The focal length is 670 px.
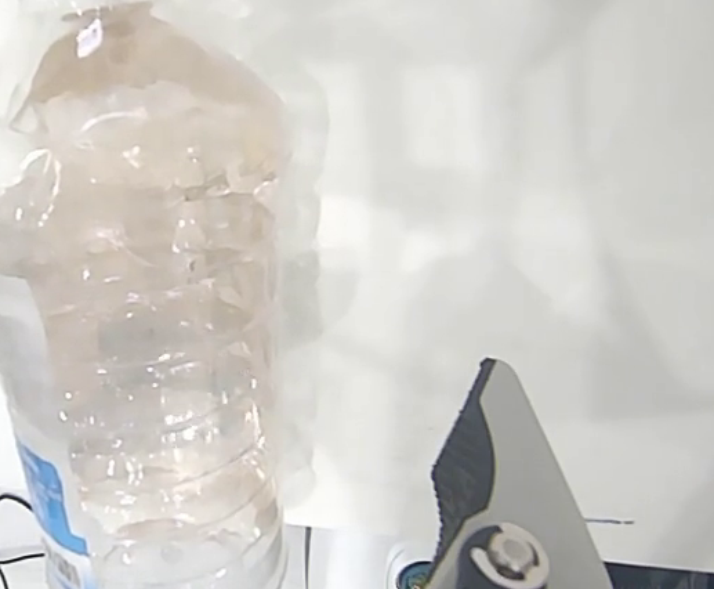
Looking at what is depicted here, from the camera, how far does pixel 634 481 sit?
21.4 centimetres

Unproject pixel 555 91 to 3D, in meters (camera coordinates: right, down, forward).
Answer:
(0.040, -0.043, 0.159)

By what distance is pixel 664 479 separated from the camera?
0.702ft

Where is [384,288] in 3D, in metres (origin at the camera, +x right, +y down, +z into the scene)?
(0.007, -0.002, 0.179)

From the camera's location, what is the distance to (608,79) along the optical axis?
0.519 ft

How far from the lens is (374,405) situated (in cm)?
19.6

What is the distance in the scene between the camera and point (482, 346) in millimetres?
189

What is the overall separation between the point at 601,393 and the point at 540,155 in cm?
7.0

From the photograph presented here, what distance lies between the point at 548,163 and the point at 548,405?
0.225 feet

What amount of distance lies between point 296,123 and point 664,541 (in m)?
0.170

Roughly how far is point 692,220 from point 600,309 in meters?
0.028

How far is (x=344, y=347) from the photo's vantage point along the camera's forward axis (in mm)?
186

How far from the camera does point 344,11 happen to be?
0.146 metres

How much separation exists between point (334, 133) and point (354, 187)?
14 mm

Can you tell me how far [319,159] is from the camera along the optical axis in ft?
0.529

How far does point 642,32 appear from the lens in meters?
0.154

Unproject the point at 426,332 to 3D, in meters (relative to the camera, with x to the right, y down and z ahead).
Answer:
(0.017, 0.010, 0.186)
